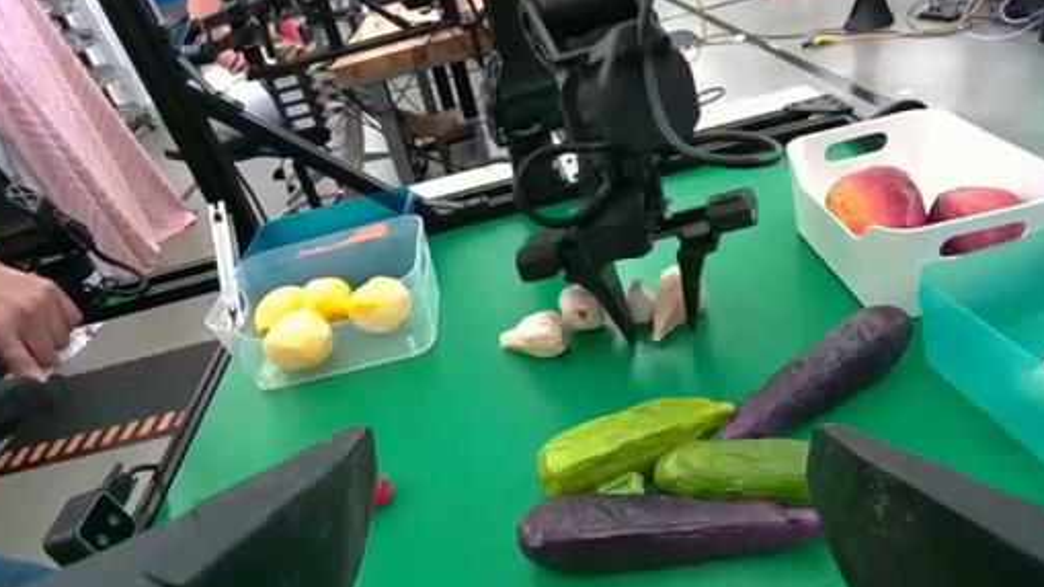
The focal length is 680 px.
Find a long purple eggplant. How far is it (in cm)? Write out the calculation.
Location: (860, 349)
Endpoints: (798, 357), (834, 405)
Size in the image = sqrt((834 - 798)^2 + (405 - 357)^2) = 60 px
True size ≈ 3.8 cm
Distance = focal length * true size / size in the image = 680 * 3.8 / 60 = 43.1 cm
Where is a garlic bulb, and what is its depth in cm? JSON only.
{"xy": [536, 337], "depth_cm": 58.1}
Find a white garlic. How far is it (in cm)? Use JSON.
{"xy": [581, 308], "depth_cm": 58.3}
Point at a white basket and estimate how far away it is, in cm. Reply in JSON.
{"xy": [942, 150], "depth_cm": 60.3}
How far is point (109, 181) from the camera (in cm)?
351.8
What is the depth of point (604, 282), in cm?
52.9
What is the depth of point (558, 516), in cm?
38.4
